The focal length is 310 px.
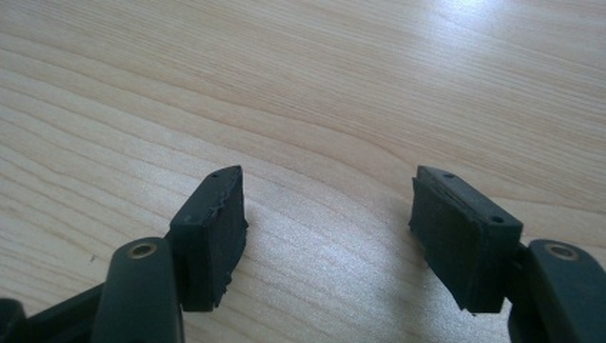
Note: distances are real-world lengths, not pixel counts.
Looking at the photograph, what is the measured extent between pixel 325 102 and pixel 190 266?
0.095 m

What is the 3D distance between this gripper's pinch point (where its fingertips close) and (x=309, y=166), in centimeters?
1.4

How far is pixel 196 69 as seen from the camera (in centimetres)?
15.0

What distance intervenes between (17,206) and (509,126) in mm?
196

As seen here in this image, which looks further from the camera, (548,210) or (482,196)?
(548,210)

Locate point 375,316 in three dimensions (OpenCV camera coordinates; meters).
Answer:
(0.022, 0.044, 0.094)

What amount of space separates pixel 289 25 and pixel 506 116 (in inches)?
4.53

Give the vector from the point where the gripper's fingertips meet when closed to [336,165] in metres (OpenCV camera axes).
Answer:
(0.005, -0.009, 0.009)

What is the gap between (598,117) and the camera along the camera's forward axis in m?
0.133

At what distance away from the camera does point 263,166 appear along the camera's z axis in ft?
0.399

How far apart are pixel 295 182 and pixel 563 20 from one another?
175mm

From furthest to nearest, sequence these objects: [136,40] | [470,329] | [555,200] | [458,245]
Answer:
[136,40] > [555,200] > [470,329] > [458,245]

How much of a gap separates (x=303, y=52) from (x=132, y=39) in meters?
0.091

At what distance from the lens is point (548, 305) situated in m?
0.051

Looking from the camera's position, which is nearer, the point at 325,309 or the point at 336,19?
the point at 325,309

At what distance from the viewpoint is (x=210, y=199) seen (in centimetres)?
7.3

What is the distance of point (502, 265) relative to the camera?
0.064m

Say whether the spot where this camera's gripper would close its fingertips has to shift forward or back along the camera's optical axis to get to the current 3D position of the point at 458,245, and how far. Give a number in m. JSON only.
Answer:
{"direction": "back", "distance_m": 0.041}

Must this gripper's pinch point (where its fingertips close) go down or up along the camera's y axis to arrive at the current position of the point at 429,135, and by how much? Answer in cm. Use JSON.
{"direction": "up", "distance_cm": 2.2}

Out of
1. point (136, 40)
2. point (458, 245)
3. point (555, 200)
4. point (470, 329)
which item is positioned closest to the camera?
point (458, 245)

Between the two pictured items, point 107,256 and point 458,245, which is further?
point 107,256

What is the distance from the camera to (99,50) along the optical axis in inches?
6.21

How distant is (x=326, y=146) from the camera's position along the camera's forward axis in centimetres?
12.6

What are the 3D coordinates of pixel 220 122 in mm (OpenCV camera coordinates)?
(-35, -21, 133)

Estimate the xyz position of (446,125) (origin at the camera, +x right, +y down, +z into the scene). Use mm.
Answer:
(61, -20, 131)

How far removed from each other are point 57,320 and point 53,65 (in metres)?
0.149

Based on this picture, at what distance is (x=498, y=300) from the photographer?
6.7cm
